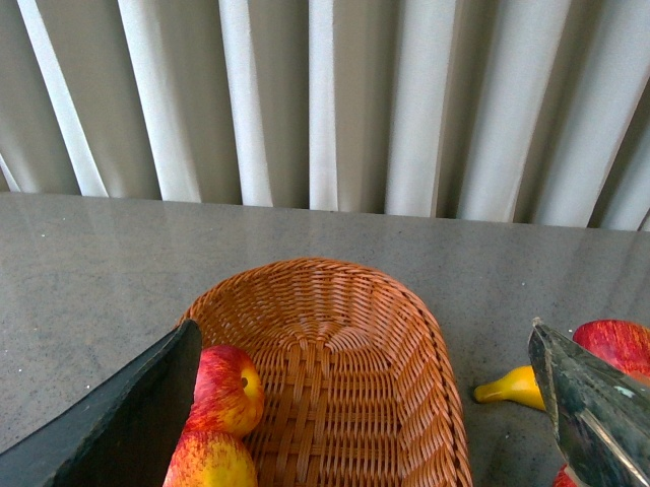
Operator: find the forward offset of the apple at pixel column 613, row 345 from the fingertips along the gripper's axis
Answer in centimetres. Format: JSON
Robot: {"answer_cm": 18.3}
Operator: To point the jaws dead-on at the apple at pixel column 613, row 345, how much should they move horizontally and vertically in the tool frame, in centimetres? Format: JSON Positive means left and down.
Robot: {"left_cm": -24.4, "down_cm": 17.8}
